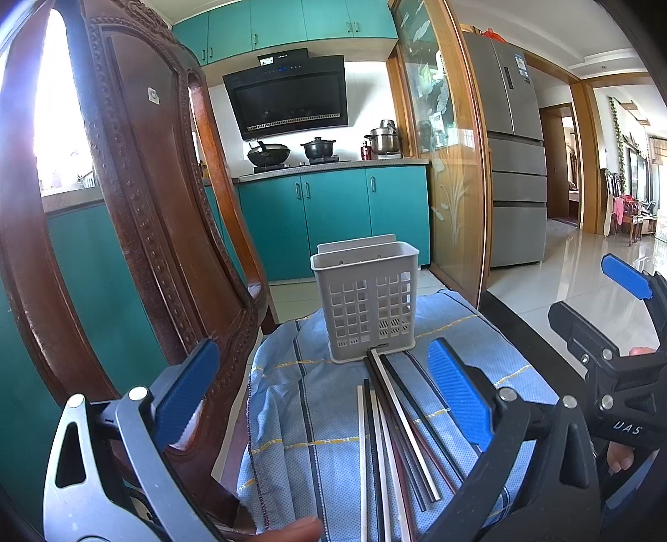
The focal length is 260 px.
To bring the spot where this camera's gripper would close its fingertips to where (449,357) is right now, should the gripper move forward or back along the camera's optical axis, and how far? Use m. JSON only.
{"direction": "back", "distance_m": 0.043}

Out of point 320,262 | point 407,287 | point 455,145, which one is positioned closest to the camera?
point 407,287

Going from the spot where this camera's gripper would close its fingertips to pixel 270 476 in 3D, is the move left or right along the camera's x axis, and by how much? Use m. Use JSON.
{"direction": "left", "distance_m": 0.048}

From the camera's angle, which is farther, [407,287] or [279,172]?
[279,172]

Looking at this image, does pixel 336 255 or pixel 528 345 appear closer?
pixel 336 255

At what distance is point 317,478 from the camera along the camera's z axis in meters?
0.19

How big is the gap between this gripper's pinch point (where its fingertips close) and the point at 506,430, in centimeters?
9.9

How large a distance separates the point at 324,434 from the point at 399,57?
7.570 ft

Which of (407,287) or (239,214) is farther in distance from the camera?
(239,214)

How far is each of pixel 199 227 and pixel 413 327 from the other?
330 millimetres

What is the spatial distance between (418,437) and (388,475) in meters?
0.06

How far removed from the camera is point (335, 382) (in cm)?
32.7

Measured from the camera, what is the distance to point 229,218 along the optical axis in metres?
0.42

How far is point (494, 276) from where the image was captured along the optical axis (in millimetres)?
1511

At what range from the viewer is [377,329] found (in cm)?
35.8

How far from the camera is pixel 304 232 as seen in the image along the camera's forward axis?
5.520 feet

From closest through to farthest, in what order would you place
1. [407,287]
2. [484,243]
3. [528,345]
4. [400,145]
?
1. [407,287]
2. [528,345]
3. [484,243]
4. [400,145]

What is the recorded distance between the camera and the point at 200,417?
17.5cm

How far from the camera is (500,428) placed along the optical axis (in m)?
0.05

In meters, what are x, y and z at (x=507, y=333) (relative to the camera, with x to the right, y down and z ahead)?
(0.852, 0.299, 0.932)

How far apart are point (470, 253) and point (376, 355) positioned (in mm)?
1073

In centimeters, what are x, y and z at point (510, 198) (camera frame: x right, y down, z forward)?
(131.9, -49.5, 140.5)

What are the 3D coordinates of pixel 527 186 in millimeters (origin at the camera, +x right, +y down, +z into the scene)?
(1490, -597, 1358)

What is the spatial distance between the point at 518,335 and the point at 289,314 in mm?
1209

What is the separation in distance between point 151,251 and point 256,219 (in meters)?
1.53

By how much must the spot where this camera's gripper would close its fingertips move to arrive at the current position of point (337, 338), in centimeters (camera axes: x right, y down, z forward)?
(2.1, 6.4, 22.8)

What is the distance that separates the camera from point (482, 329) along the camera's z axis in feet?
1.21
